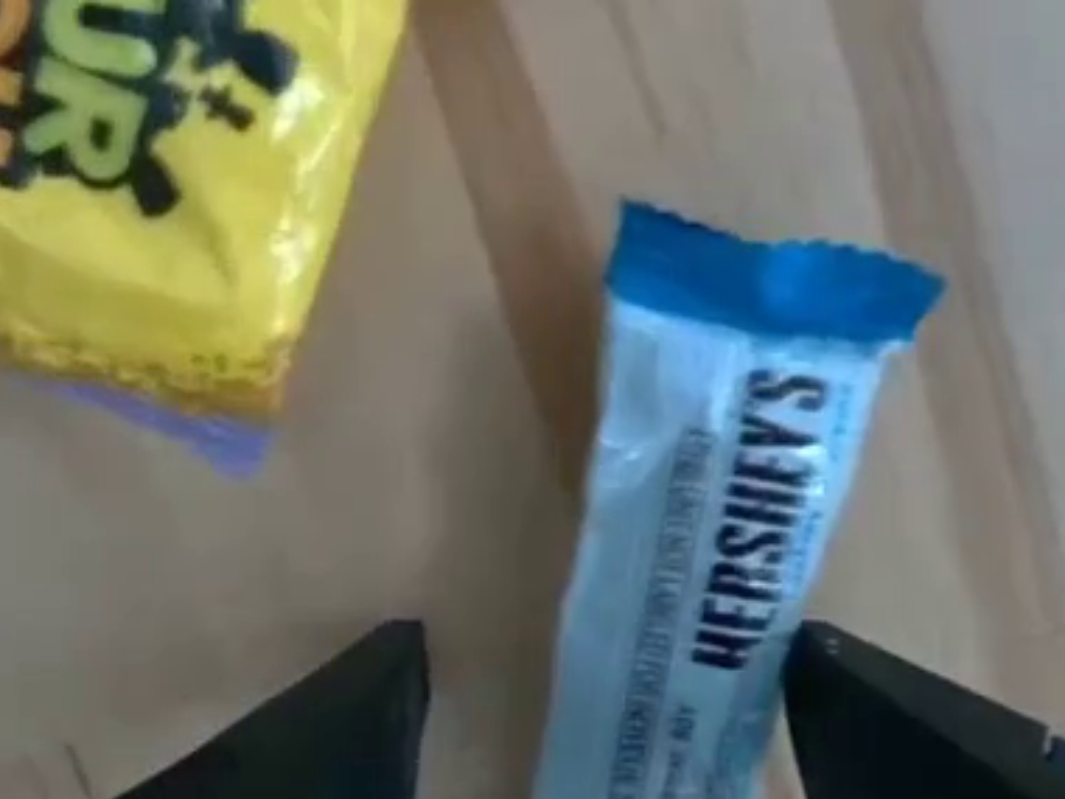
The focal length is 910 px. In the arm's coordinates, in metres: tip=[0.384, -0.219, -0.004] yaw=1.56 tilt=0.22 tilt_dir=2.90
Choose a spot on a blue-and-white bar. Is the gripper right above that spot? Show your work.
Blue-and-white bar: at (704, 587)
Spot straight below the gripper: (616, 660)
Gap right in the picture: about 0.008 m
Gap up in the picture: about 0.011 m
Picture right, in the arm's axes = (cos(yaw), sin(yaw)) = (cos(1.56), sin(1.56)) = (0.011, 1.000)
Picture up, in the arm's axes = (-sin(yaw), cos(yaw)) = (-1.000, 0.011)
Move = gap right * picture right + gap up * picture up = 0.008 * (0.011, 1.000) + 0.011 * (-1.000, 0.011) = (-0.011, 0.008) m
New position = tip + move = (0.384, -0.219) + (-0.011, 0.008) = (0.373, -0.211) m
Length of the move = sqrt((-0.011)^2 + 0.008^2) = 0.014 m
Lined up (within 0.02 m)? 0.014 < 0.02, so yes
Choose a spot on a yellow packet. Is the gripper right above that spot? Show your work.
Yellow packet: at (35, 155)
Spot straight below the gripper: (616, 660)
Gap right in the picture: about -0.054 m
Gap up in the picture: about 0.051 m
Picture right, in the arm's axes = (cos(yaw), sin(yaw)) = (cos(1.56), sin(1.56)) = (0.011, 1.000)
Picture up, in the arm's axes = (-sin(yaw), cos(yaw)) = (-1.000, 0.011)
Move = gap right * picture right + gap up * picture up = -0.054 * (0.011, 1.000) + 0.051 * (-1.000, 0.011) = (-0.052, -0.053) m
New position = tip + move = (0.384, -0.219) + (-0.052, -0.053) = (0.332, -0.272) m
Length of the move = sqrt((-0.052)^2 + (-0.053)^2) = 0.074 m
Lined up (within 0.02 m)? 0.074 >= 0.02, so no
